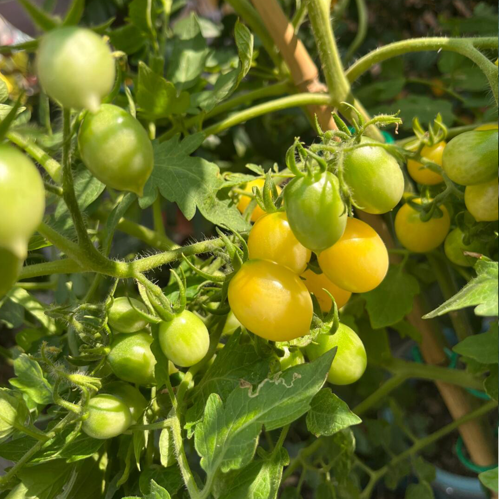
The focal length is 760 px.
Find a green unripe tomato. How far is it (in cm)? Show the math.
Position in the image: (115, 148)
Opposite edges: (90, 112), (142, 192)
Size in pixels = sqrt((142 - 90)**2 + (192 - 112)**2) = 95 px
True size ~ 3.1 cm
Depth = focal length * true size / size in pixels = 760 * 3.1 / 95 = 24.8 cm
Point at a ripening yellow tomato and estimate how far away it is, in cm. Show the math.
Position in the image: (271, 301)
Opposite edges: (237, 273), (308, 333)
Size in pixels = sqrt((308 - 237)**2 + (333 - 273)**2) = 93 px
True size ~ 3.4 cm
Depth = focal length * true size / size in pixels = 760 * 3.4 / 93 = 27.8 cm
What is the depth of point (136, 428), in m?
0.310
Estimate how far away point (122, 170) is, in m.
0.245
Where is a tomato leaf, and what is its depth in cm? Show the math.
Position in the image: (254, 412)
Opposite edges: (199, 454), (334, 354)
Size in pixels = sqrt((334 - 199)**2 + (454 - 354)**2) = 168 px
True size ~ 6.2 cm
Depth = focal length * true size / size in pixels = 760 * 6.2 / 168 = 28.0 cm
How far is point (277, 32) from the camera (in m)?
0.387
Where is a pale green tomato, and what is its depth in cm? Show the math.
Position in the image: (75, 67)
Opposite edges: (52, 31), (98, 106)
Size in pixels = sqrt((98 - 52)**2 + (106 - 31)**2) = 88 px
True size ~ 2.6 cm
Depth = focal length * true size / size in pixels = 760 * 2.6 / 88 = 22.5 cm
